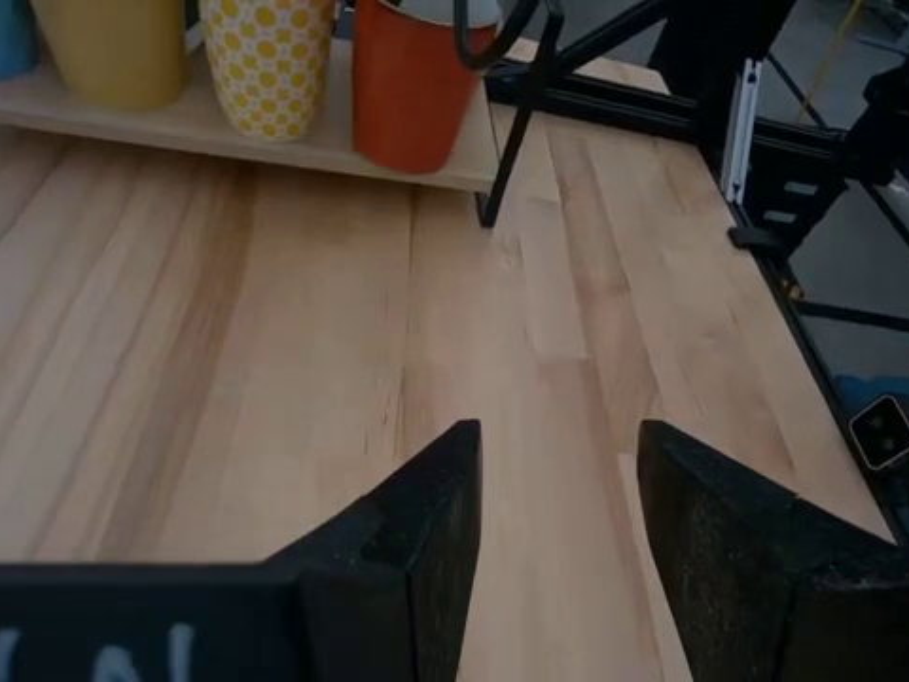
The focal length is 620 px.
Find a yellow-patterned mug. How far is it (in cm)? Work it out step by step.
Pixel: (266, 35)
Edges: (213, 71), (326, 71)
Size in pixels = 326 − 213 = 113 px
Physical size ≈ 7.4 cm
Distance = focal length × physical size / size in pixels = 620 × 7.4 / 113 = 40.6 cm
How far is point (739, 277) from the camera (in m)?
0.57
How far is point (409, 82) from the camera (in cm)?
41.4
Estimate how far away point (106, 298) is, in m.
0.38
